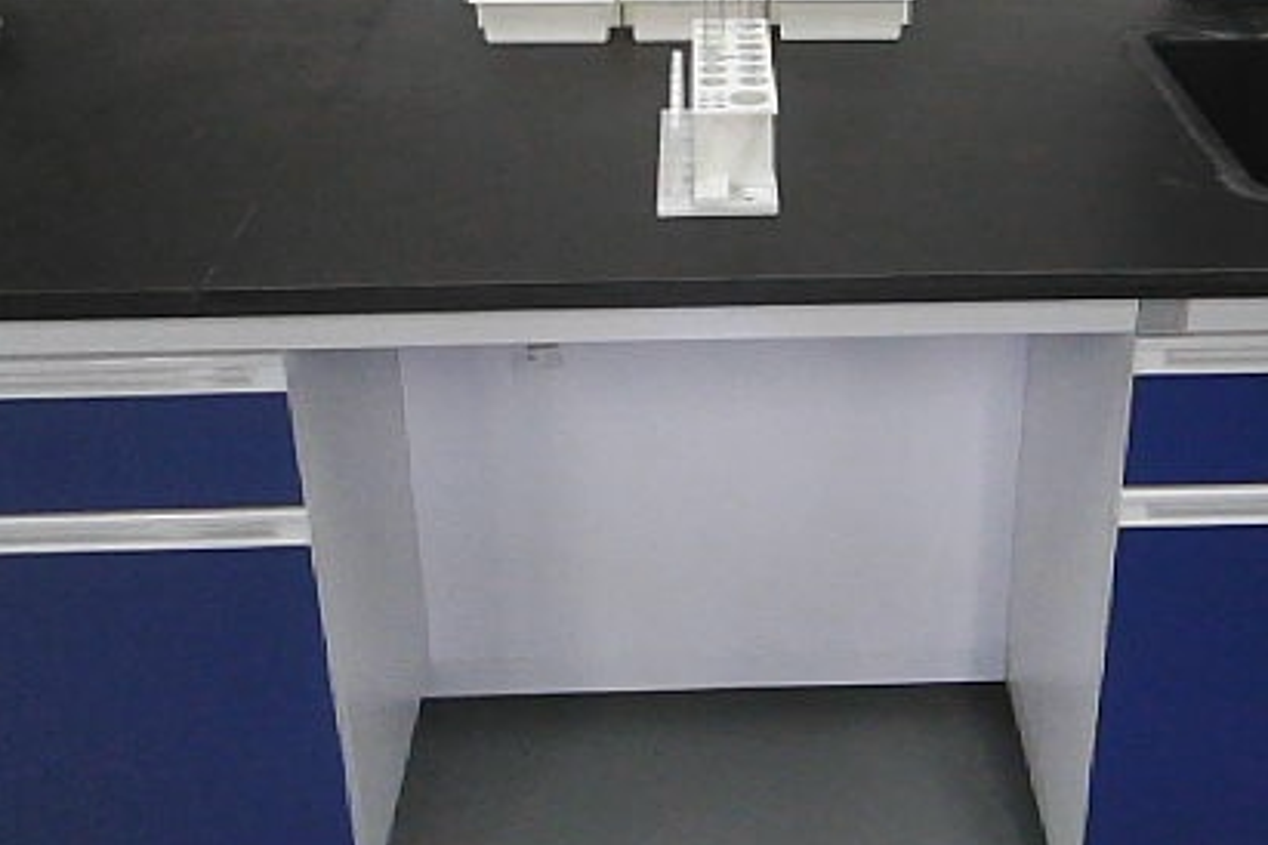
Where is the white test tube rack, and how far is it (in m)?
(720, 127), 1.238 m
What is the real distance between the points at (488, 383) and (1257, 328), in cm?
79.4
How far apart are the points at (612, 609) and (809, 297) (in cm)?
71.1
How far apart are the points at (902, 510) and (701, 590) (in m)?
0.251
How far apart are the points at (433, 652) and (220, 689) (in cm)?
38.4
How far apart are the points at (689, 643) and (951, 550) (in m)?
0.322
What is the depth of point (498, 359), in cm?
158.5
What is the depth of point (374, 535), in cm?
145.2
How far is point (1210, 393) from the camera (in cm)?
121.7
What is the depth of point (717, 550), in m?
1.697
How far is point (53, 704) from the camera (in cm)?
133.1
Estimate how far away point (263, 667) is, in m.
1.324
